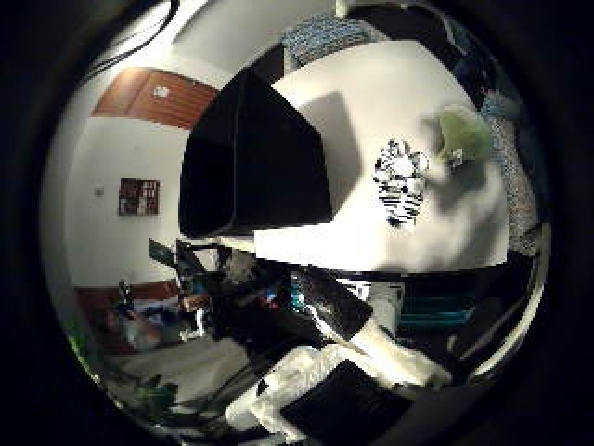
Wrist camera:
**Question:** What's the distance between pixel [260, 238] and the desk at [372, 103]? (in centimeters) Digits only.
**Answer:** 58.1

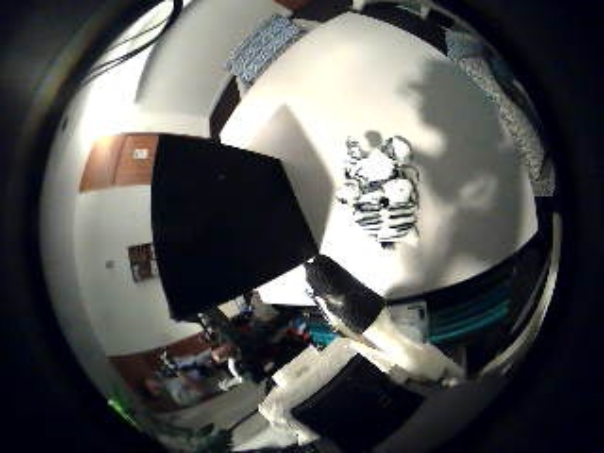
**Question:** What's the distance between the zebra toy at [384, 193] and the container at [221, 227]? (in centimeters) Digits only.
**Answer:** 21.7

